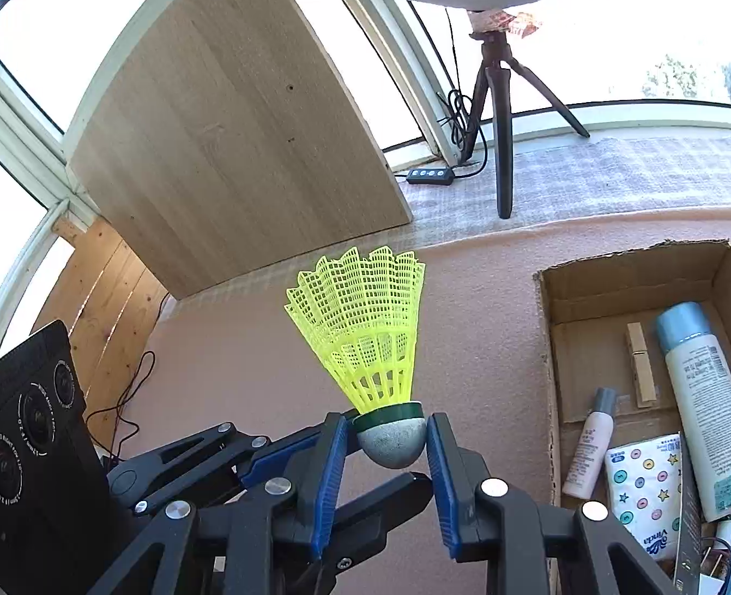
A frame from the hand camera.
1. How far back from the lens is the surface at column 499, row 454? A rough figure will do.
Roughly 20 cm from the viewpoint.
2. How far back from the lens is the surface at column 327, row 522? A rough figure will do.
Roughly 7 cm from the viewpoint.
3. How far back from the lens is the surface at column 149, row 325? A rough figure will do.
Roughly 67 cm from the viewpoint.
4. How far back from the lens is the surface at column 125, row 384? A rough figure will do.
Roughly 58 cm from the viewpoint.
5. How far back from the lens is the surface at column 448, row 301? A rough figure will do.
Roughly 30 cm from the viewpoint.
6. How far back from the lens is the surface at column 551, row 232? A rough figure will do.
Roughly 28 cm from the viewpoint.
